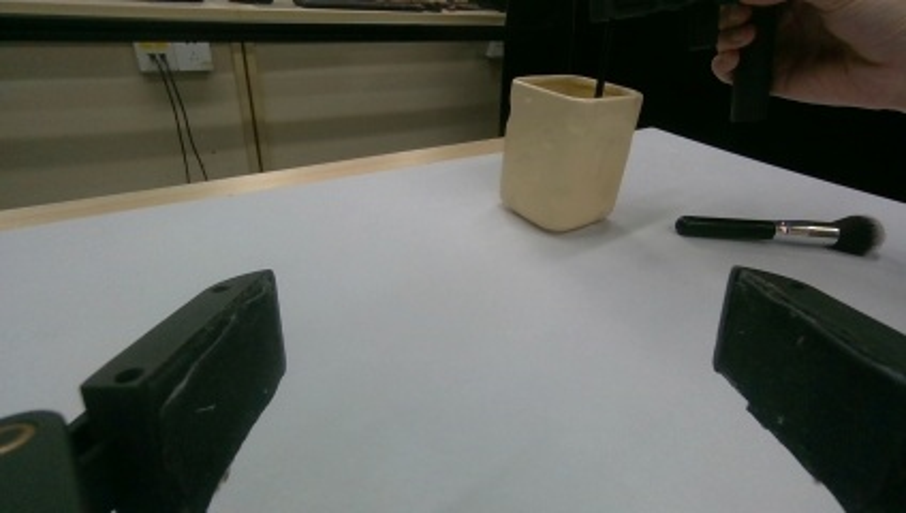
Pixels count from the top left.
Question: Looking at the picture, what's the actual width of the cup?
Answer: 9.7 centimetres.

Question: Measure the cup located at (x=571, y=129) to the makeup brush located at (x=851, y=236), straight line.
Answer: 25.6 centimetres.

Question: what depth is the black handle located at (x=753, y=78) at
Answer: 32.8 centimetres.

